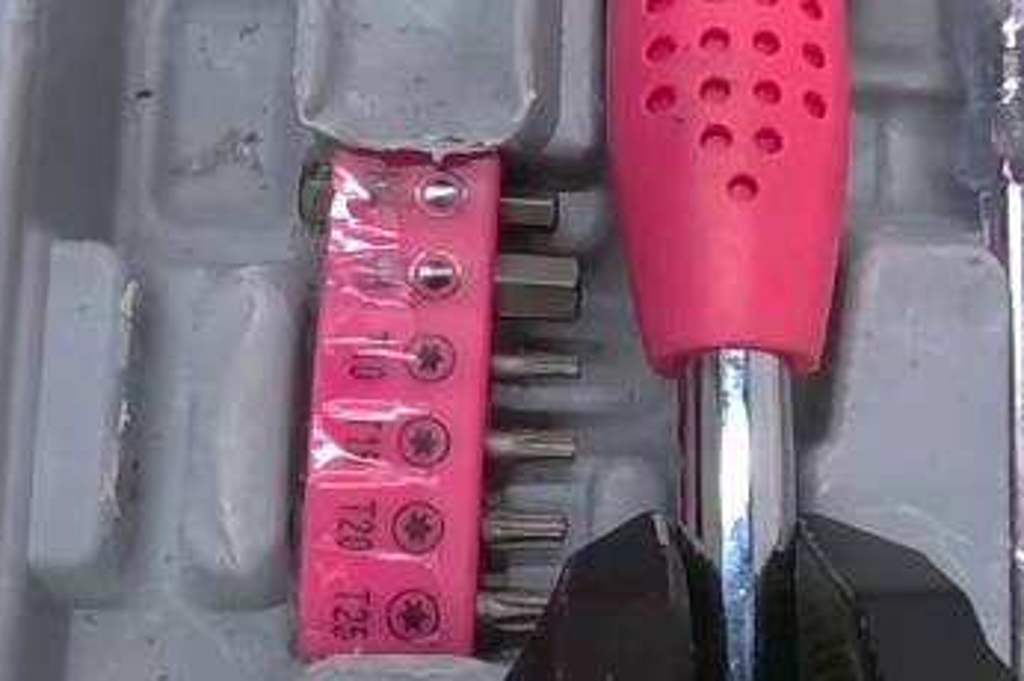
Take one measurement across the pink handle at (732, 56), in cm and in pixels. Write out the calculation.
Real size ≈ 2.2 cm
Opposite edges: (611, 56), (847, 56)
Apparent size = 847 - 611 = 236 px
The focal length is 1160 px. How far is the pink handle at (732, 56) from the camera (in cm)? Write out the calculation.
Distance from the camera = focal length × real size / apparent size = 1160 × 2.2 / 236 = 10.8 cm
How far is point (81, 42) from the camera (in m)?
0.11
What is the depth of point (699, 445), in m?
0.10
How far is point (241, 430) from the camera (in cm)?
10.5
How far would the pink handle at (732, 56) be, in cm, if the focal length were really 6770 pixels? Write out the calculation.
Distance from the camera = focal length × real size / apparent size = 6770 × 2.2 / 236 = 63.1 cm
